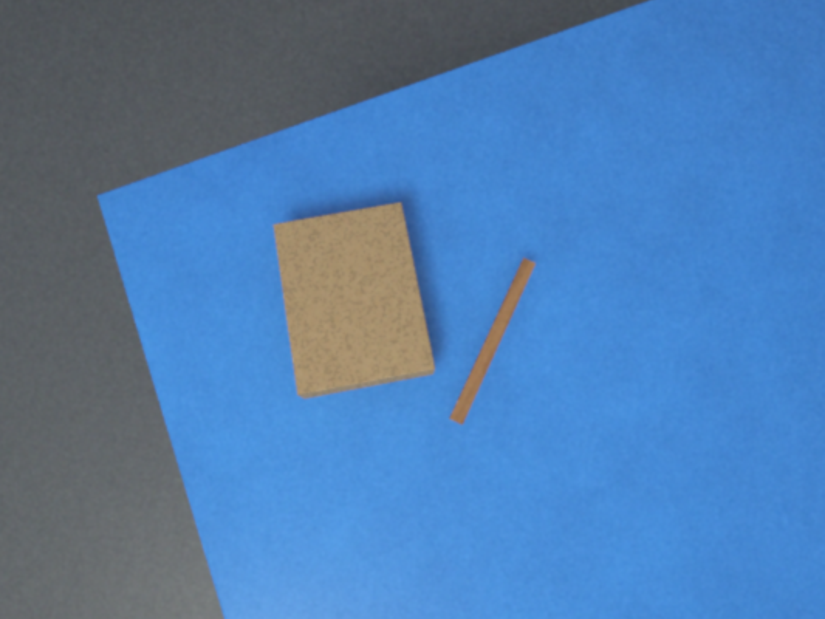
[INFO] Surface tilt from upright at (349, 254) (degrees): 90°
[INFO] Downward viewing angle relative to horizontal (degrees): 76°
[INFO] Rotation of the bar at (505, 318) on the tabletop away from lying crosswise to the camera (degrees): 64°
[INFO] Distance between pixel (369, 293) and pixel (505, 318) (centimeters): 11.9 centimeters
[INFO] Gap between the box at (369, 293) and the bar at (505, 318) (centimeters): 2.8 centimeters
